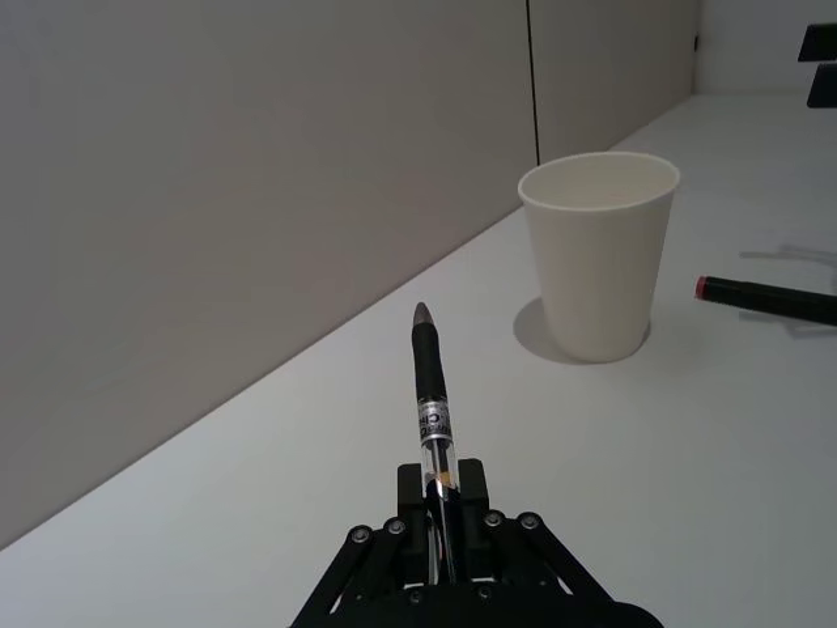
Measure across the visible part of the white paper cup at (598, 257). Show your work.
Real size ≈ 12.8 cm
Edge pixels: (598, 152), (598, 361)
Apparent size = 361 − 152 = 209 px
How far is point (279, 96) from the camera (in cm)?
33.1
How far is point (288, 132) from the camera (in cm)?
34.2
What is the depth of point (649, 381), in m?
0.299
